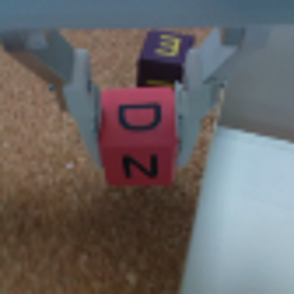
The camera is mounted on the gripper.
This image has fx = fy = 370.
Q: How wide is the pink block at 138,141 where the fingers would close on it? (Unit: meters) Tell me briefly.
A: In reality, the pink block at 138,141 is 0.032 meters wide.
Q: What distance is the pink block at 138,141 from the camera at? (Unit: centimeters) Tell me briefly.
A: The pink block at 138,141 is at a depth of 17.0 centimeters.
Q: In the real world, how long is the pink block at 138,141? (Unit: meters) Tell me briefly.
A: Taking its longest dimension, the pink block at 138,141 measures about 0.051 meters.
